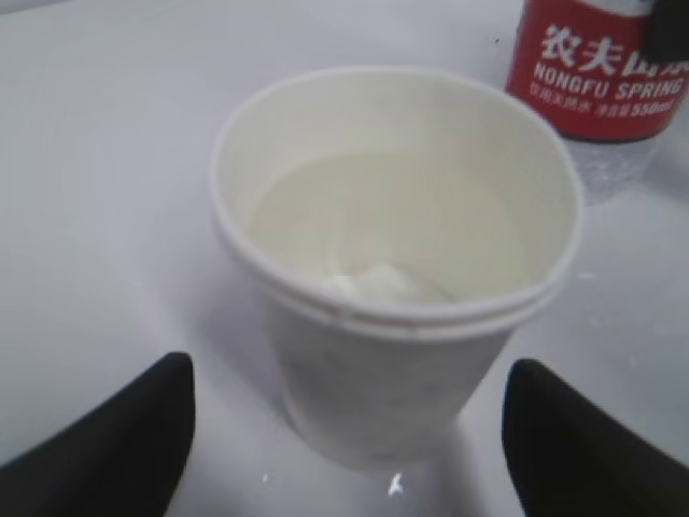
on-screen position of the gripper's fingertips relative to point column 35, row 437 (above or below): above
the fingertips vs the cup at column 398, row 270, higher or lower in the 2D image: lower
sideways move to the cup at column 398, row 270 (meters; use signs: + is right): 0.015
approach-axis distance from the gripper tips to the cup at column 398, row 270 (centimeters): 5.9
